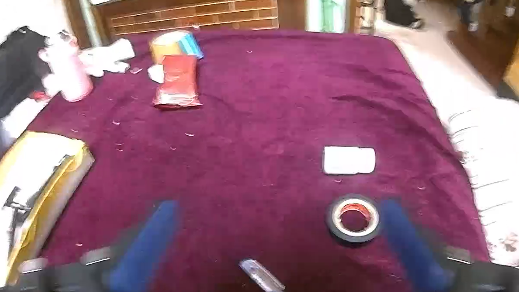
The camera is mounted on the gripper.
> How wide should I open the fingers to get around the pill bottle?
Somewhere near 3.5 cm.
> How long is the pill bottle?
6.6 cm, roughly.
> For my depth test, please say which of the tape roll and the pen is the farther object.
The tape roll sits farther back.
